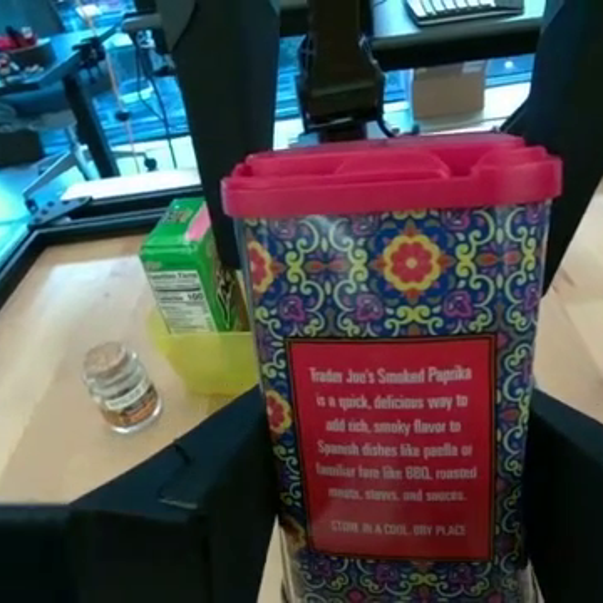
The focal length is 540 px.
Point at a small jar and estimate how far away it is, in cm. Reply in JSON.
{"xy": [119, 384], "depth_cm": 36.7}
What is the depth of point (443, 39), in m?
0.919
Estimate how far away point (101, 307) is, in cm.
51.9
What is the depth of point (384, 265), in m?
0.073
